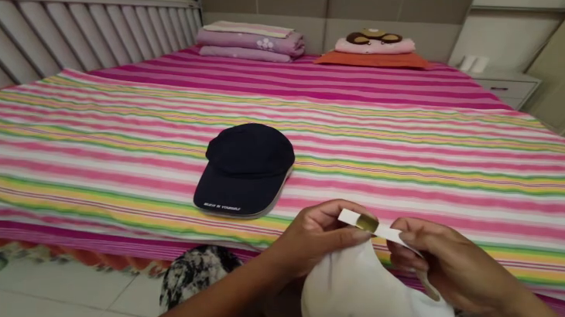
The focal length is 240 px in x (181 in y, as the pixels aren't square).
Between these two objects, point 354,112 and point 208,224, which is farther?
point 354,112

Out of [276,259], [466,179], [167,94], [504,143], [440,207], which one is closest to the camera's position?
[276,259]

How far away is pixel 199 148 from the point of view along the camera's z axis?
664 millimetres

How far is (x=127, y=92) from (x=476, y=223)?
50.24 inches

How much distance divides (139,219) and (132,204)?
41 millimetres

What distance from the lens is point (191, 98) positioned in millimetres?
984

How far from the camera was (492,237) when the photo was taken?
0.398 metres

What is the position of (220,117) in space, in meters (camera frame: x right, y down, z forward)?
(-0.192, -0.178, 0.808)

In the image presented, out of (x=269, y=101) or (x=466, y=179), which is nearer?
(x=466, y=179)

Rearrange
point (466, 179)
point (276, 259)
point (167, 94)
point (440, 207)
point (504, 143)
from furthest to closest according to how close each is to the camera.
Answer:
1. point (167, 94)
2. point (504, 143)
3. point (466, 179)
4. point (440, 207)
5. point (276, 259)

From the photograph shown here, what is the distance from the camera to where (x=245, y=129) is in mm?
486

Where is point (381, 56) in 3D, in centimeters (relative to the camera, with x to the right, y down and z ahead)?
(62.6, -85.0, 142.7)

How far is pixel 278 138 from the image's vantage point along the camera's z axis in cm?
49.6

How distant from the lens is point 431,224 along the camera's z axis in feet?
0.746

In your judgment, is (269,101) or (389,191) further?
(269,101)

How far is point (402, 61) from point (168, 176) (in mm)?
1563

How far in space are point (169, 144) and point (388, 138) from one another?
60.4cm

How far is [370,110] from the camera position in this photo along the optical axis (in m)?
0.869

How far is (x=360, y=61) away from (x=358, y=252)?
1.610 meters

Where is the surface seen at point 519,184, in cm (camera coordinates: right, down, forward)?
(54.2, 7.8, 49.6)

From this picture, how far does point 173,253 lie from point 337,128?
0.621 metres

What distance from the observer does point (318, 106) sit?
2.937 ft

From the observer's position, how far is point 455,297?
0.203 meters
